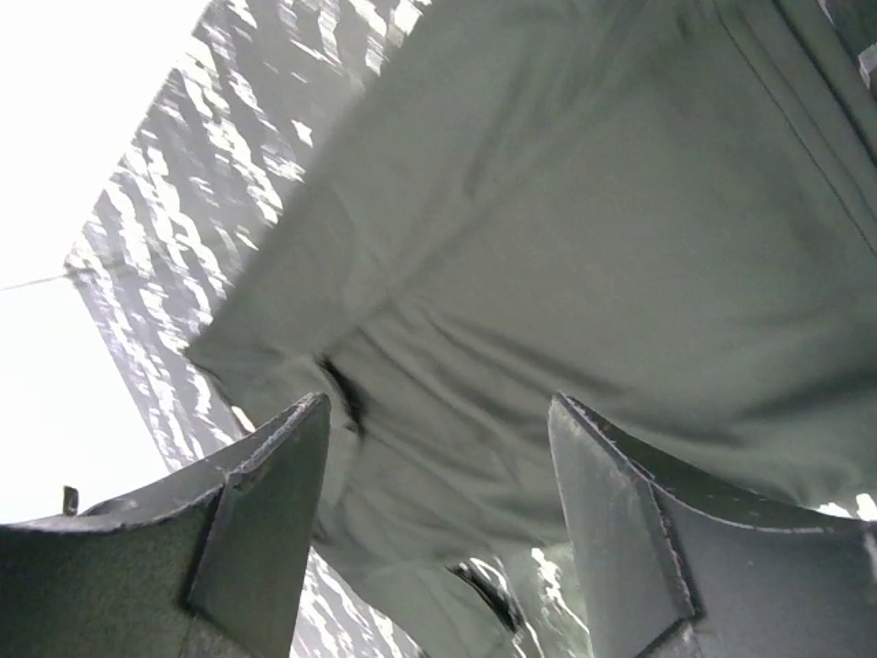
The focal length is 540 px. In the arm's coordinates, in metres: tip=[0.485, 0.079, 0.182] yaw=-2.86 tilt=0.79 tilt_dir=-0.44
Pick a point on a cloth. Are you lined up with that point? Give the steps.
Cloth: at (604, 202)
Going straight down, the gripper lands at: (643, 272)
Offset right in the picture ≈ -0.024 m
Offset up in the picture ≈ 0.034 m
Picture right, in the arm's axes = (cos(yaw), sin(yaw)) = (cos(-2.86), sin(-2.86)) = (-0.961, -0.278)
Picture up, in the arm's axes = (-sin(yaw), cos(yaw)) = (0.278, -0.961)
Move = offset right · picture right + offset up · picture up = -0.024 · (-0.961, -0.278) + 0.034 · (0.278, -0.961) = (0.033, -0.026) m
Goal = tip + move = (0.485, 0.079) + (0.033, -0.026) = (0.518, 0.053) m
Length of the move = √(0.033² + (-0.026)²) = 0.042 m
Lined up (within 0.02 m)? 0.042 ≥ 0.02, so no
